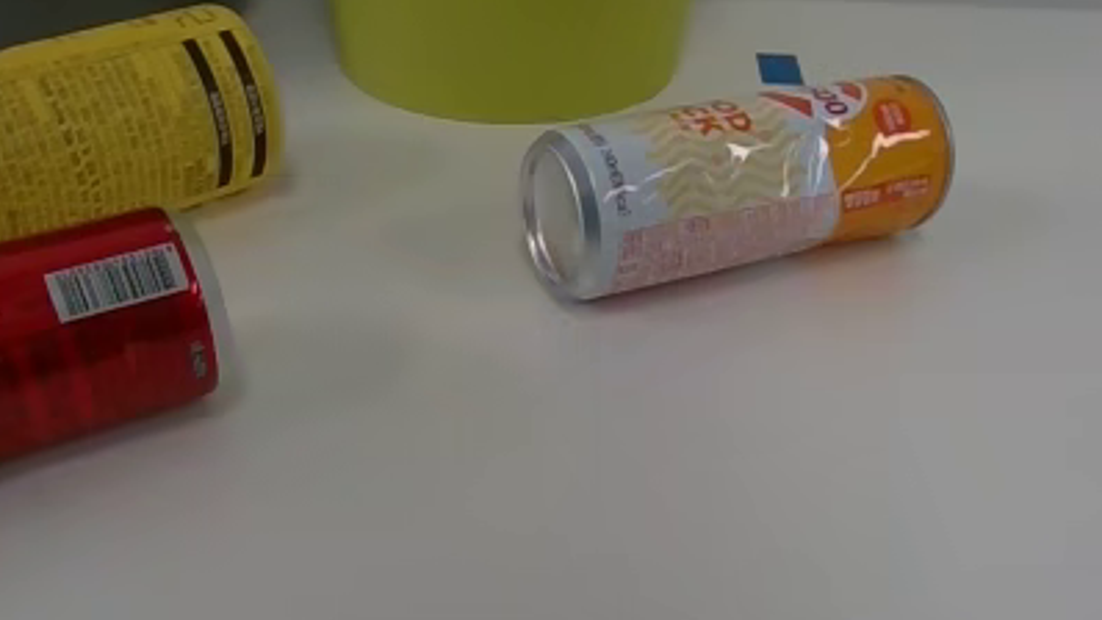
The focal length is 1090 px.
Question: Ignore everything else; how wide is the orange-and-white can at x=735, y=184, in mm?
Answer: 50 millimeters.

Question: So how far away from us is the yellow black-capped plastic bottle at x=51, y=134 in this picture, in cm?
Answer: 32.8 centimeters.

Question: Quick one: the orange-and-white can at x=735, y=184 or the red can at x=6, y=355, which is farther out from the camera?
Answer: The orange-and-white can.

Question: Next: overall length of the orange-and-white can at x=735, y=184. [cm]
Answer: 13.9 centimeters.

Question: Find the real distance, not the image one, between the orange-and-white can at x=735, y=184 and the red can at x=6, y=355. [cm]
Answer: 20.7 centimeters.

